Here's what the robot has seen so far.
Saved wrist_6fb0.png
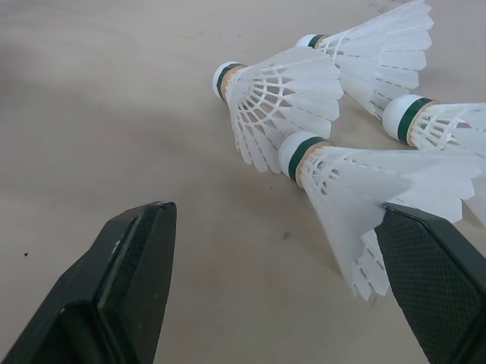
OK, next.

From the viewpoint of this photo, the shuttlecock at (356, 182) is 99 mm away.
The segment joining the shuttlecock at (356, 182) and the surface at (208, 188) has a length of 69 mm.
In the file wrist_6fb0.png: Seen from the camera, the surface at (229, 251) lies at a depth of 119 mm.
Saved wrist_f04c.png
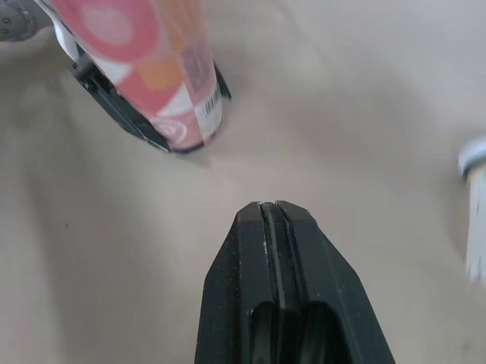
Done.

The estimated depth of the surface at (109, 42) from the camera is 117 mm.
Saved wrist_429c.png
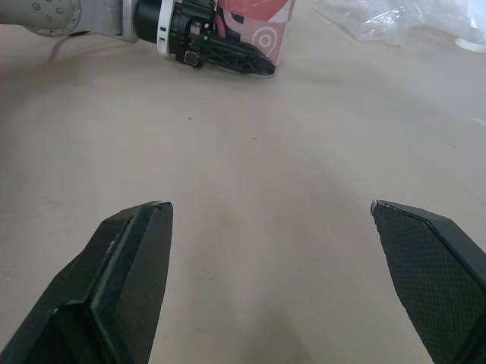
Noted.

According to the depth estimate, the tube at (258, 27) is 270 mm from the camera.
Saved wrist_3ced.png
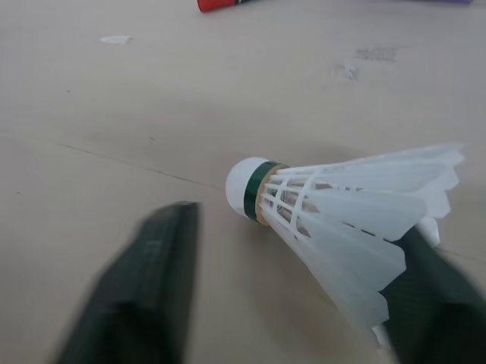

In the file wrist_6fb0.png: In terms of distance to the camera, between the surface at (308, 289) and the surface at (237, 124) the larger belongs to the surface at (237, 124).
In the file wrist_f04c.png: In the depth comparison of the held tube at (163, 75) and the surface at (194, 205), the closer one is the held tube at (163, 75).
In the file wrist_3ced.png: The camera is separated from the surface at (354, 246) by 73 mm.
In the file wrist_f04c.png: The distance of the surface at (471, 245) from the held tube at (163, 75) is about 180 mm.
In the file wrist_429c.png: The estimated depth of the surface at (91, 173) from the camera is 171 mm.
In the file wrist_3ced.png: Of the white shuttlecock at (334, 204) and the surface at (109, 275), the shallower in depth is the surface at (109, 275).
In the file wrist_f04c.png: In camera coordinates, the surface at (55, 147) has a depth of 226 mm.
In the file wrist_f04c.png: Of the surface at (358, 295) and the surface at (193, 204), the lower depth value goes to the surface at (358, 295).
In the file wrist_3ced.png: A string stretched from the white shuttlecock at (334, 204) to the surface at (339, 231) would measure 10 mm.
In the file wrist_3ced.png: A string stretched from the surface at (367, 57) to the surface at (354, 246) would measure 153 mm.
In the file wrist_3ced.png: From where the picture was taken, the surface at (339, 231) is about 78 mm away.
